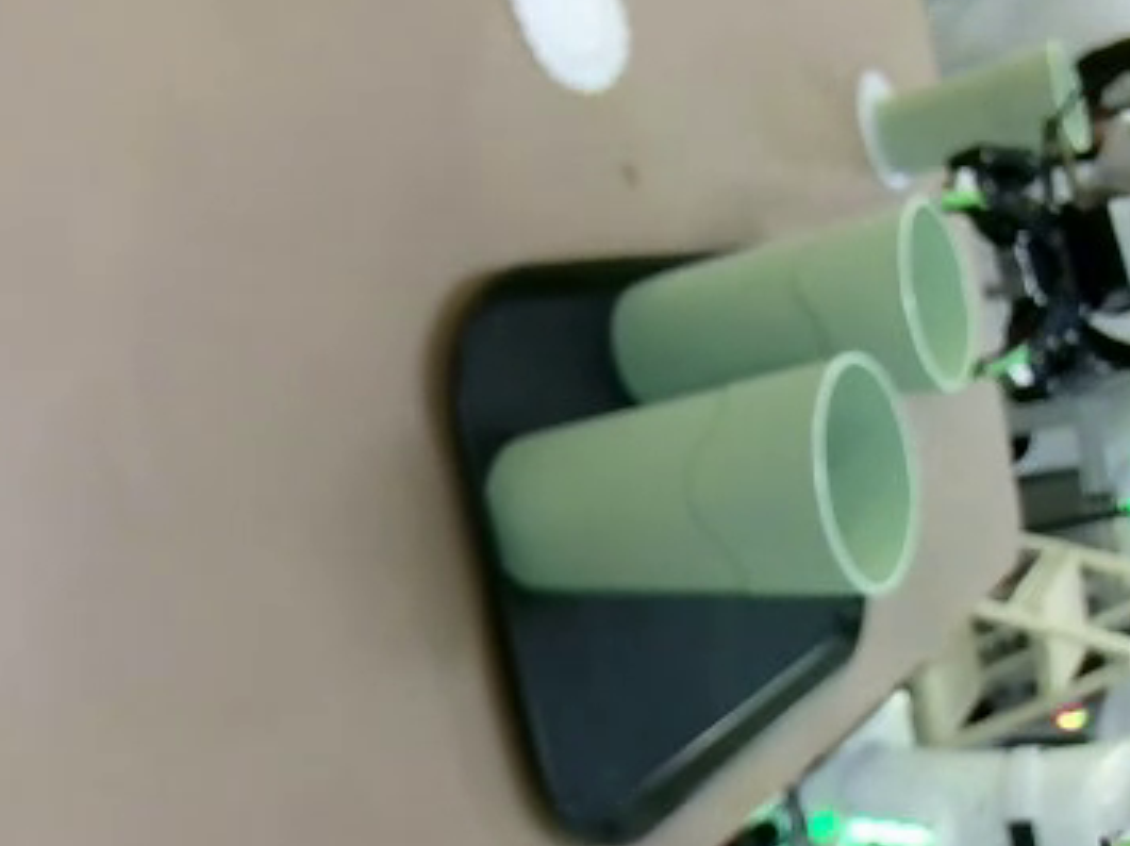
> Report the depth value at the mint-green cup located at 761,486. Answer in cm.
39.3 cm, roughly.
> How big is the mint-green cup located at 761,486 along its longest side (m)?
Estimated 0.170 m.
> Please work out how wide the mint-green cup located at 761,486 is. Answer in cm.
Close to 7.3 cm.
